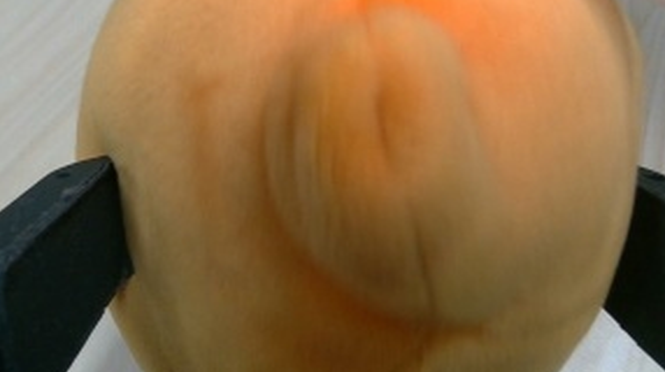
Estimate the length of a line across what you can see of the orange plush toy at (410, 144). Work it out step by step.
True span ≈ 9.1 cm
Edges: (77, 144), (638, 144)
Apparent span = 638 − 77 = 561 px
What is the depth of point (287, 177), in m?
0.068
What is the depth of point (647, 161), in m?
0.184
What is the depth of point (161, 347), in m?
0.086
